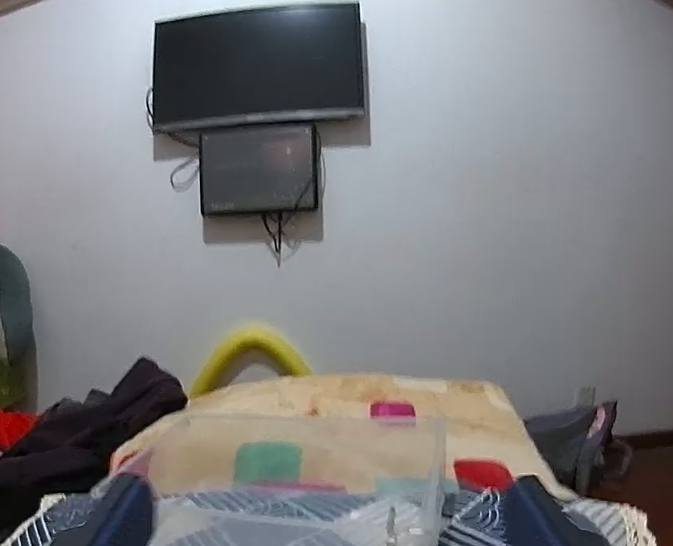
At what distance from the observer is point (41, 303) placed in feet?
5.630

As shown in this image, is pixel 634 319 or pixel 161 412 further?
pixel 634 319

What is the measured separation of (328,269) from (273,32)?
2.822 ft

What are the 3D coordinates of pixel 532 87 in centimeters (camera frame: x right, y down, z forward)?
(71.2, -70.6, 165.2)

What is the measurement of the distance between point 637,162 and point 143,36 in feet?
6.344

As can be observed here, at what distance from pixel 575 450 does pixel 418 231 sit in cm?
92.6

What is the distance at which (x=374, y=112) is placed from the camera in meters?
1.666

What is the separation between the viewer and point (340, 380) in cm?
103.6

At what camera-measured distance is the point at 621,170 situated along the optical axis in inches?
65.89

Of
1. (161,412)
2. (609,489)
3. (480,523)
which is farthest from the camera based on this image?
(609,489)

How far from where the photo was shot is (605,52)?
1633 millimetres

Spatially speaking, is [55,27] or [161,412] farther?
[55,27]

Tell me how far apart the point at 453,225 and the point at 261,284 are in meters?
0.697

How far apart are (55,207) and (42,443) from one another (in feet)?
3.710

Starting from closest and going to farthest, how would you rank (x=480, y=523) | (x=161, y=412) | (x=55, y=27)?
(x=480, y=523)
(x=161, y=412)
(x=55, y=27)

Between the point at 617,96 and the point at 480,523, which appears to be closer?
the point at 480,523

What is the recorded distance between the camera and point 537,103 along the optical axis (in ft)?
5.434

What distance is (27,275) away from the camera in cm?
170.8

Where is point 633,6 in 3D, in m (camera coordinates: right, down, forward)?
(1.234, -1.189, 1.611)

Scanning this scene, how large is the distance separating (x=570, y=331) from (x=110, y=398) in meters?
1.575

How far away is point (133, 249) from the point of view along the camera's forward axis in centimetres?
170.6

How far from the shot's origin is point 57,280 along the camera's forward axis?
67.35 inches

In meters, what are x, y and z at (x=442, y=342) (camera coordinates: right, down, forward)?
(0.377, 0.242, 1.733)
